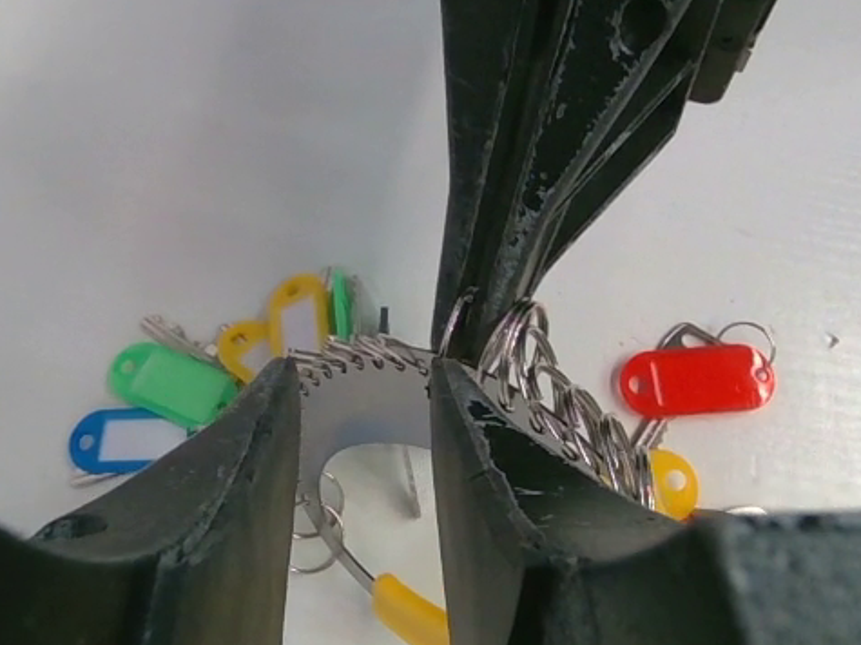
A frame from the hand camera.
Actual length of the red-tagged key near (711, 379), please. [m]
The longest visible dimension of the red-tagged key near (711, 379) is 0.049 m.
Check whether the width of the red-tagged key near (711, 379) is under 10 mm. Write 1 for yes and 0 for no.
0
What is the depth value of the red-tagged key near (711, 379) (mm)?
The range from the camera to the red-tagged key near (711, 379) is 250 mm.
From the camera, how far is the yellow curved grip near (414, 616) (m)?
The yellow curved grip near (414, 616) is at a depth of 0.220 m.
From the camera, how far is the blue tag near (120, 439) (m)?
Measured from the camera, the blue tag near (120, 439) is 0.265 m away.
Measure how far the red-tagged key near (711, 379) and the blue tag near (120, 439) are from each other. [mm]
The direct distance between the red-tagged key near (711, 379) and the blue tag near (120, 439) works out to 196 mm.
